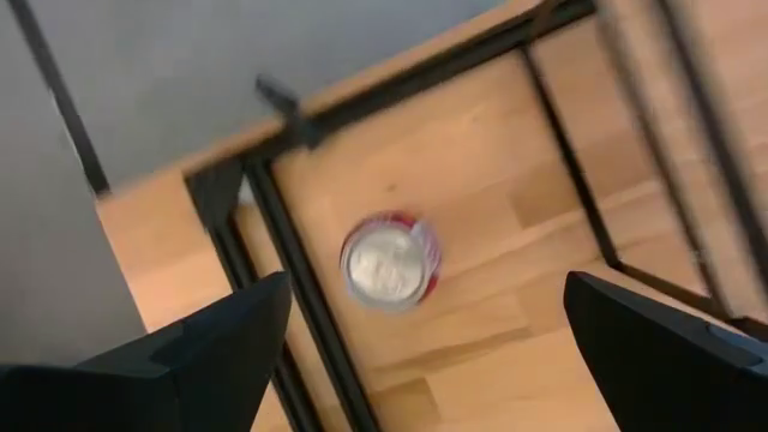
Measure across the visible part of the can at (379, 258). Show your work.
True size ≈ 6.0 cm
Edge pixels: (341, 252), (438, 268)
Size in the image = sqrt((438 - 341)^2 + (268 - 252)^2) = 98 px
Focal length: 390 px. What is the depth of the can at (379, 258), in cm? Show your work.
Depth = focal length * true size / size in the image = 390 * 6.0 / 98 = 23.9 cm
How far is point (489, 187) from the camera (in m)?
0.339
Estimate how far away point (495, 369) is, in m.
0.351
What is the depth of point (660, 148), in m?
0.318
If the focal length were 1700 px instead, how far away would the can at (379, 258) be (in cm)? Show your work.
Depth = focal length * true size / size in the image = 1700 * 6.0 / 98 = 104.1 cm
